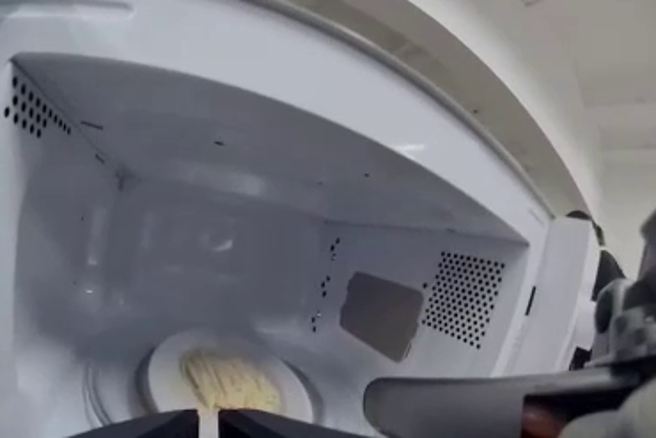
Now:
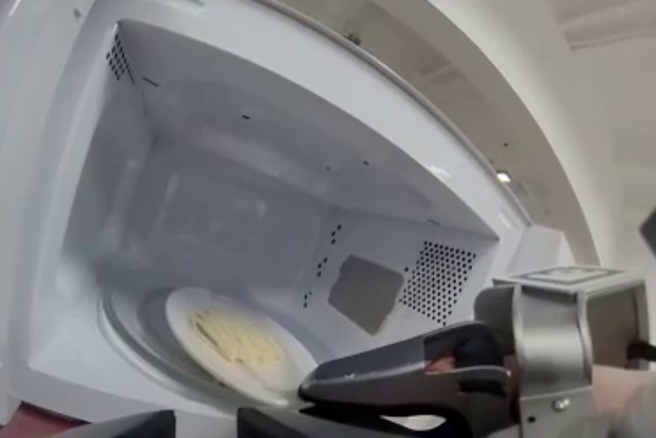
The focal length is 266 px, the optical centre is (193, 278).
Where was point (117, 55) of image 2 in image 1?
[27, 105]
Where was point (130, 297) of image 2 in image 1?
[121, 367]
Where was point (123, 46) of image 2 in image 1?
[33, 91]
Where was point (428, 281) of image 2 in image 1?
[452, 297]
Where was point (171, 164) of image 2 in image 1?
[143, 203]
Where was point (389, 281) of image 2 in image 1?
[406, 299]
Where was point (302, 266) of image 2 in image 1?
[303, 288]
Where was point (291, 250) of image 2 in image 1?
[290, 273]
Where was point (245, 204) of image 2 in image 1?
[232, 233]
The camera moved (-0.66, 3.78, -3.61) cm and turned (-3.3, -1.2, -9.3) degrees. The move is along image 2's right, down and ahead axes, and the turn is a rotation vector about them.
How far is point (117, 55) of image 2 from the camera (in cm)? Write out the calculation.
Same point in image 1: (27, 105)
Lens distortion: too large to triangulate
Depth by eye: about 10.1 cm
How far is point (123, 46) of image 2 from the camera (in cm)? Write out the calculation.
Same point in image 1: (33, 91)
Lens distortion: too large to triangulate
Depth by eye: about 9.9 cm
